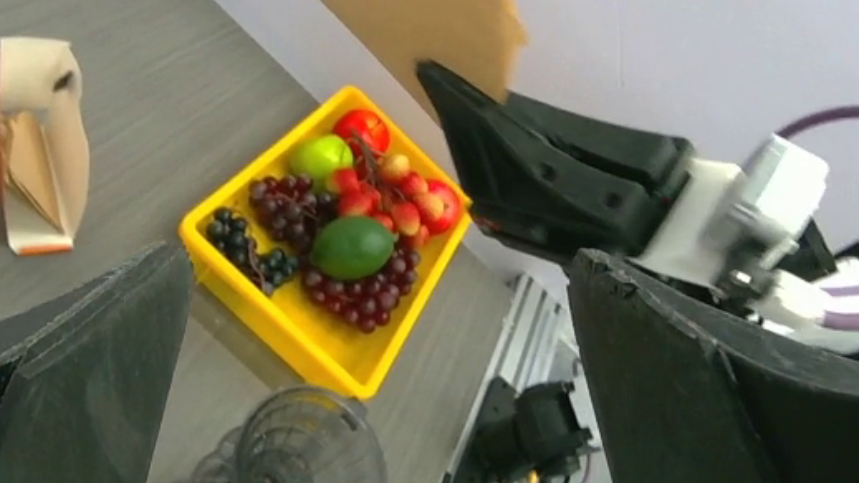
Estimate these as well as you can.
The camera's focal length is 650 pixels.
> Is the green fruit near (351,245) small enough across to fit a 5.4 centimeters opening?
No
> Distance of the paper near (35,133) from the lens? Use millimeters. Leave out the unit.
576
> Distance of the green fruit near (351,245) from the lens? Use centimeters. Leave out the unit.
66.8
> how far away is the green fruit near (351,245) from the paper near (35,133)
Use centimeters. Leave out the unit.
31.2
